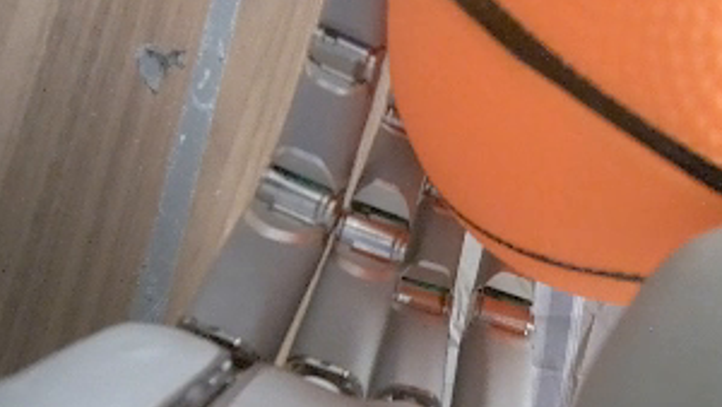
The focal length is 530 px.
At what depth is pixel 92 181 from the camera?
0.206 metres

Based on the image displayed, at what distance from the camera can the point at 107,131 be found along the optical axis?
0.211 meters

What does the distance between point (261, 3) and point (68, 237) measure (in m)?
0.151

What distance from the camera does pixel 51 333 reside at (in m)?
0.193

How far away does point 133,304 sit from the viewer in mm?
227

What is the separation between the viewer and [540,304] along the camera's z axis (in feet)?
1.450

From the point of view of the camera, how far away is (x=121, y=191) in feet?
0.717

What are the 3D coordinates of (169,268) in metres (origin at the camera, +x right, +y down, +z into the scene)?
(-0.079, 0.027, 0.246)

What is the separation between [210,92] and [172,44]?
0.096ft

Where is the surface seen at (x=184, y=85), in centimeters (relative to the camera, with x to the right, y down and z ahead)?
(-7.0, -4.3, 24.6)

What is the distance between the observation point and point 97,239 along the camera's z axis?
0.209m

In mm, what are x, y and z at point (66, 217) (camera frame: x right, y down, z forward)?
(-94, 6, 197)

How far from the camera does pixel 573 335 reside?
426mm

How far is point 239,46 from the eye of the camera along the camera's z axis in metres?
0.284

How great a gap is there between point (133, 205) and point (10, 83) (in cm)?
5.8
